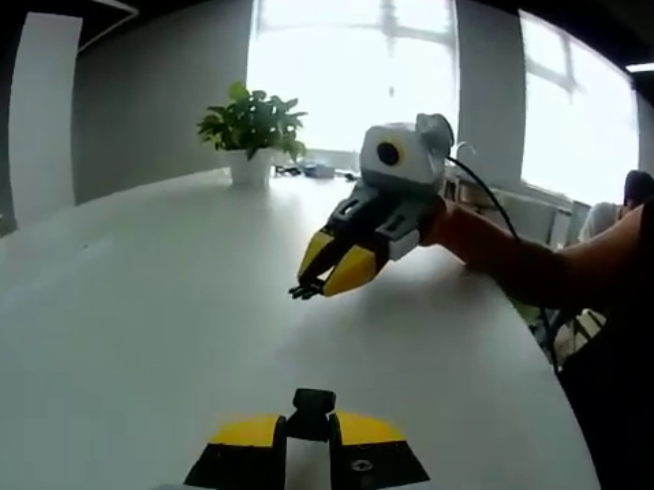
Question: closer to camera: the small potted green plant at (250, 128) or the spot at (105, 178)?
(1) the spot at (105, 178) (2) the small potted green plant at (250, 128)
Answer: (2) the small potted green plant at (250, 128)

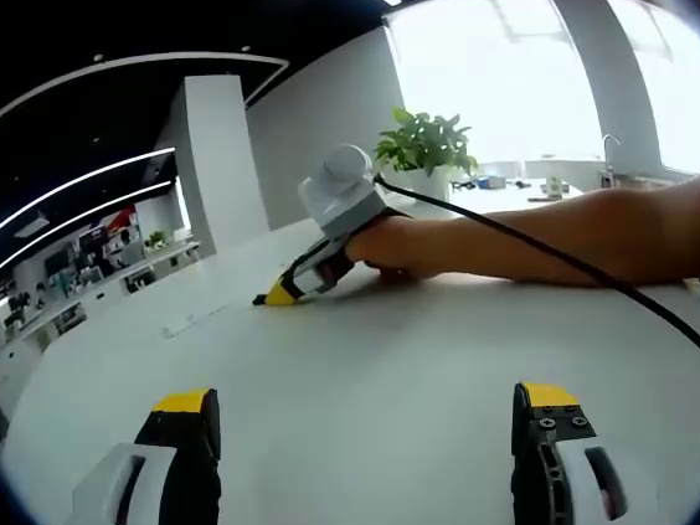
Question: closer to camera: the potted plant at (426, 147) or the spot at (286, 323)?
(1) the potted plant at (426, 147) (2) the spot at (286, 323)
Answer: (2) the spot at (286, 323)

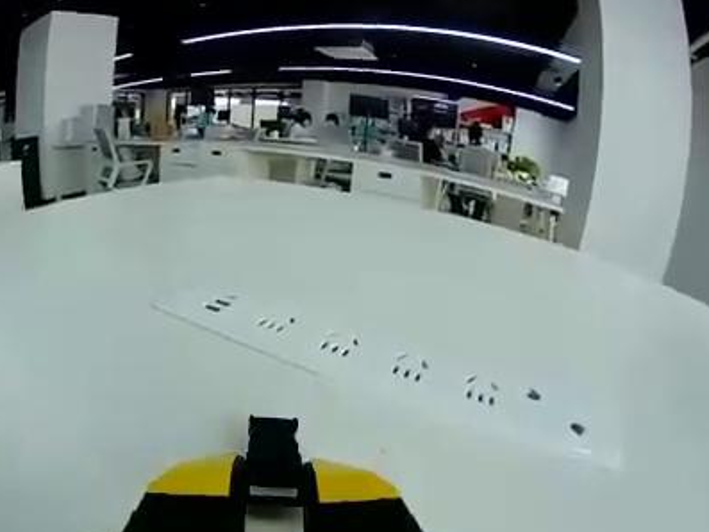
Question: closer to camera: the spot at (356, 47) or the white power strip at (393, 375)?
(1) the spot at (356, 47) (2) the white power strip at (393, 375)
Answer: (2) the white power strip at (393, 375)

